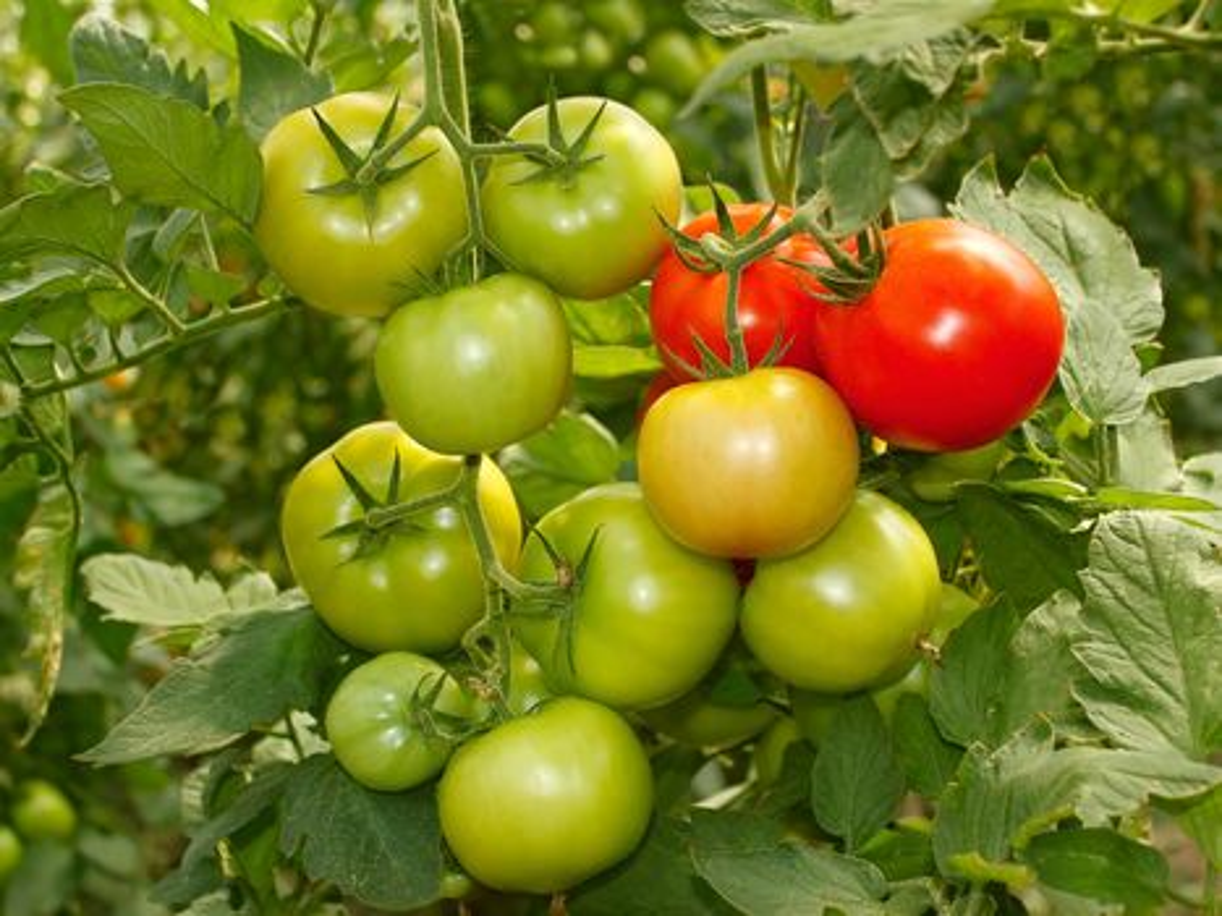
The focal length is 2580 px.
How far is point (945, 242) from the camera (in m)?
0.727
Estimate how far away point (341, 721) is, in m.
0.744
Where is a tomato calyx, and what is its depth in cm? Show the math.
Position in the image: (370, 160)
Edge pixels: (320, 194), (422, 121)
Size in the image = sqrt((422 - 320)^2 + (194 - 121)^2) = 125 px
Actual size: about 3.5 cm
Depth = focal length * actual size / size in the image = 2580 * 3.5 / 125 = 72.2 cm
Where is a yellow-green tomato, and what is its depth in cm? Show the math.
Position in the image: (399, 558)
Edge pixels: (304, 467), (477, 618)
Size in the image = sqrt((477 - 304)^2 + (618 - 467)^2) = 230 px
Actual size: about 7.0 cm
Depth = focal length * actual size / size in the image = 2580 * 7.0 / 230 = 78.5 cm
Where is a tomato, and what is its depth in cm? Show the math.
Position in the image: (945, 338)
Edge pixels: (846, 401), (1045, 278)
Size in the image = sqrt((1045 - 846)^2 + (401 - 278)^2) = 234 px
Actual size: about 6.5 cm
Depth = focal length * actual size / size in the image = 2580 * 6.5 / 234 = 71.7 cm
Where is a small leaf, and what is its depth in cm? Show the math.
Position in the image: (171, 150)
Edge pixels: (64, 95), (257, 197)
Size in the image = sqrt((257 - 64)^2 + (197 - 95)^2) = 218 px
Actual size: about 6.3 cm
Depth = focal length * actual size / size in the image = 2580 * 6.3 / 218 = 74.6 cm
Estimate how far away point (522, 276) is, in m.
0.743
